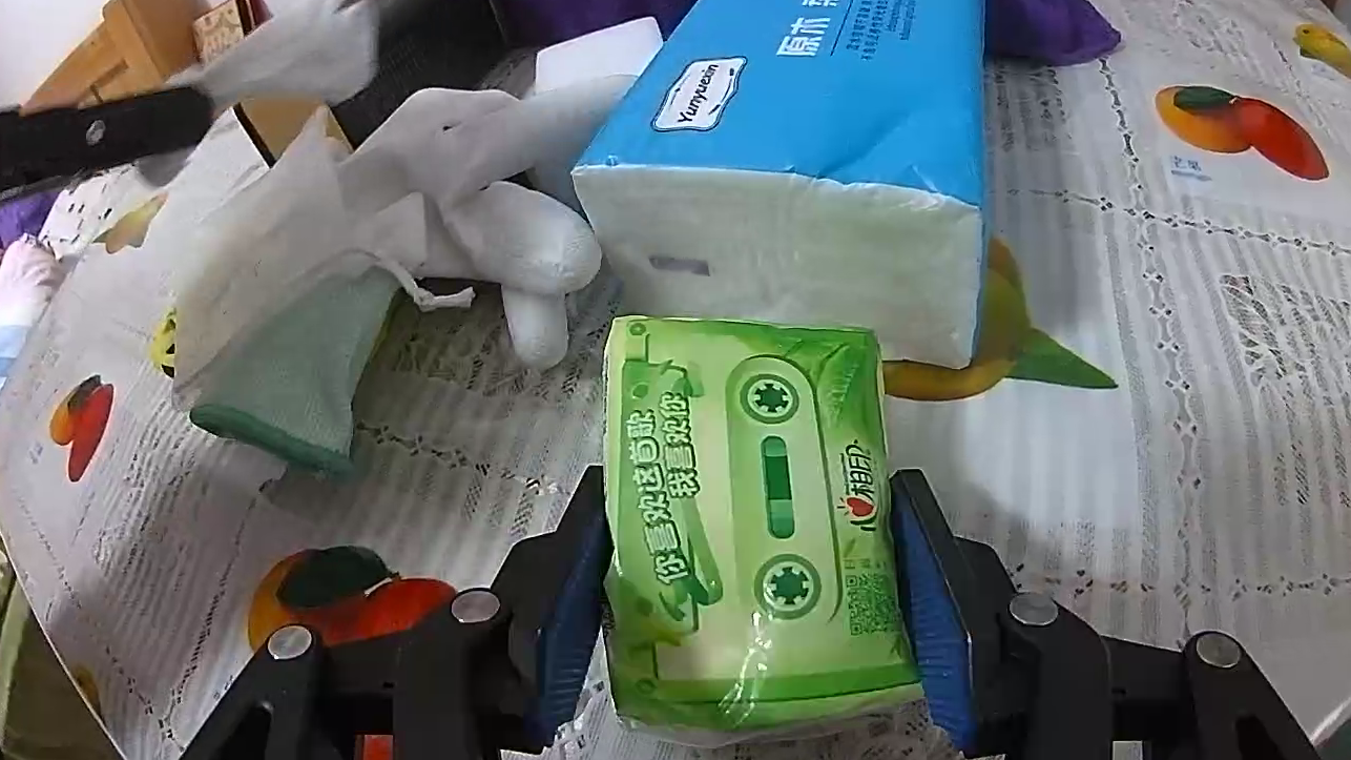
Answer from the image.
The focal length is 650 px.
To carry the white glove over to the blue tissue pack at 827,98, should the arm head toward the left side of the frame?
no
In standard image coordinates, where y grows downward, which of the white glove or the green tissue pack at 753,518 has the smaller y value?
the white glove
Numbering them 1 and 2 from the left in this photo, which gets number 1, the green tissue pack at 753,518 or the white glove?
the white glove
